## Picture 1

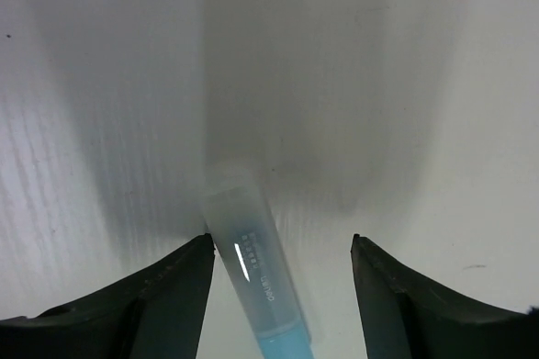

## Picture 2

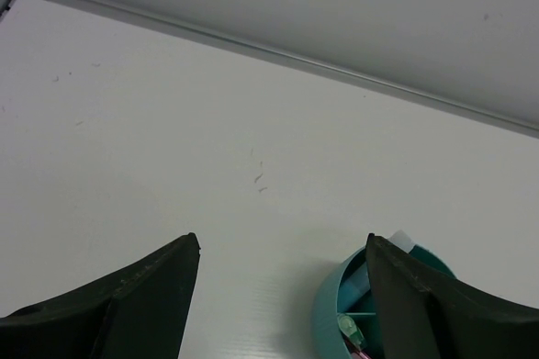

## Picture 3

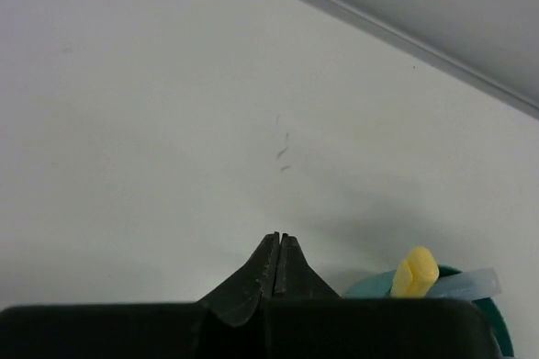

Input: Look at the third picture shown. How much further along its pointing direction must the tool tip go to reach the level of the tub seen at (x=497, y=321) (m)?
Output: ~0.036 meters.
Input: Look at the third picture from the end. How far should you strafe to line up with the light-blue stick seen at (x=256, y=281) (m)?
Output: 0.010 meters to the left.
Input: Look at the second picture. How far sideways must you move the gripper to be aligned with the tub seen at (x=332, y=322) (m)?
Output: 0.038 meters to the right.
